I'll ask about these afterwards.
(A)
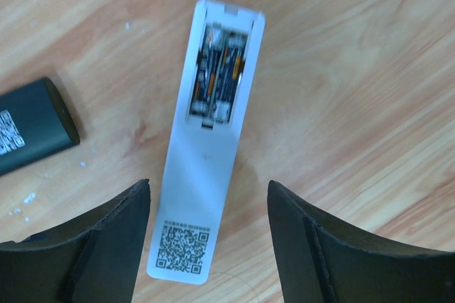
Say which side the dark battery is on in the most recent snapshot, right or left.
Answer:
left
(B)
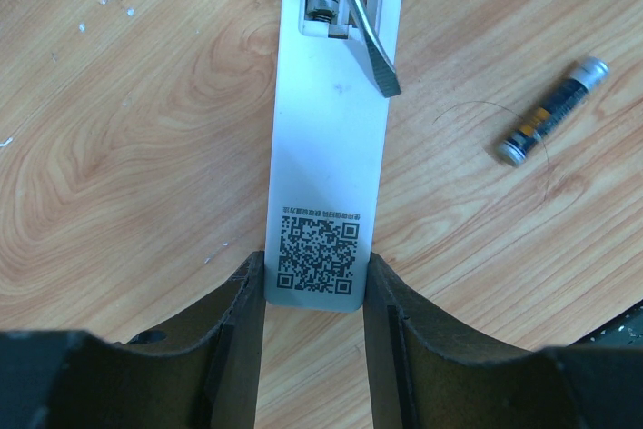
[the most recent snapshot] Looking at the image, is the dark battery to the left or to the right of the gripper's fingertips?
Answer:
right
